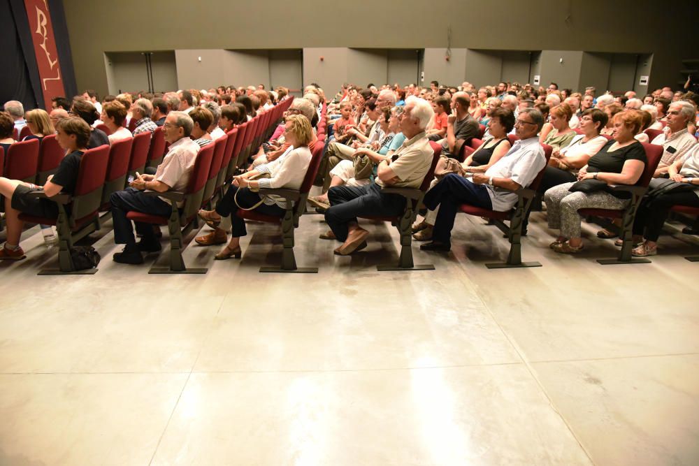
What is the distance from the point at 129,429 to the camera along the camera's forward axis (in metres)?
2.05

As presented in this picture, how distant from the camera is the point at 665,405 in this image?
7.22ft

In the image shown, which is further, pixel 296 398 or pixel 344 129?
pixel 344 129

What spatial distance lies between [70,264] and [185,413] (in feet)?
6.65

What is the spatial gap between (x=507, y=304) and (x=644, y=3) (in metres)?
16.4

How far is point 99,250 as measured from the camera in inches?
159

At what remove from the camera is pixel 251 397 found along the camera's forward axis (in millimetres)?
2256

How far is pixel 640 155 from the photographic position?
367 centimetres

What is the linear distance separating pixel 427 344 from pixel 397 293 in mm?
644

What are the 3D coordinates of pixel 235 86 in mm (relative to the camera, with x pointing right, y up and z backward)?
(-3447, 4406, -14938)

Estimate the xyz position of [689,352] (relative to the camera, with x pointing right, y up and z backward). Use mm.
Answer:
(1797, -632, -2617)

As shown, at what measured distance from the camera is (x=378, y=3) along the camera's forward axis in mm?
14672

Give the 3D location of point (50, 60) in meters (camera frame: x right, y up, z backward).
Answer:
(-7.51, 4.34, -12.45)

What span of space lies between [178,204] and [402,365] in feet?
6.82

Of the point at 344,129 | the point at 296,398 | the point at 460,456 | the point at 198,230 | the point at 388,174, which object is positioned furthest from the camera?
the point at 344,129

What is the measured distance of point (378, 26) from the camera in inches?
586

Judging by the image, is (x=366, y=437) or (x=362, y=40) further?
(x=362, y=40)

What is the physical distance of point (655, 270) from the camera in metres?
3.69

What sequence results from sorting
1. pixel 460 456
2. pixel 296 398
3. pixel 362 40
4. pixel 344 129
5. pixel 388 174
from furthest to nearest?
1. pixel 362 40
2. pixel 344 129
3. pixel 388 174
4. pixel 296 398
5. pixel 460 456

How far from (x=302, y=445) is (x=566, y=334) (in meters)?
1.65

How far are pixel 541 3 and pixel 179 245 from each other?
592 inches

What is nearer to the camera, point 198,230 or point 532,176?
point 532,176

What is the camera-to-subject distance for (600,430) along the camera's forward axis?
2.05 metres
